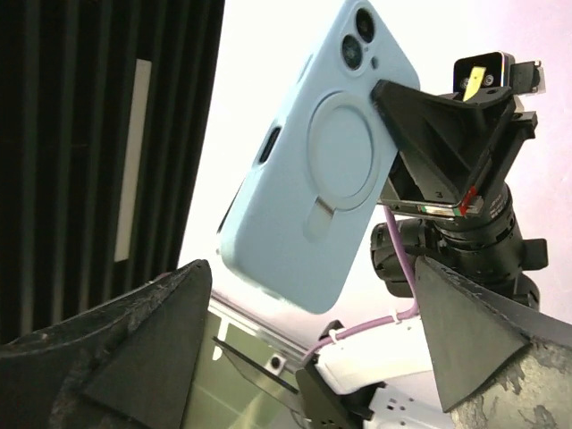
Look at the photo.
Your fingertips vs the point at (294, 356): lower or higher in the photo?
Higher

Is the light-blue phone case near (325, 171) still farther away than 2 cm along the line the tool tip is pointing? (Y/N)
Y

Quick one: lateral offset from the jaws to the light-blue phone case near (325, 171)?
Right 0.6 cm

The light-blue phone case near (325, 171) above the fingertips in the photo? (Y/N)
Y

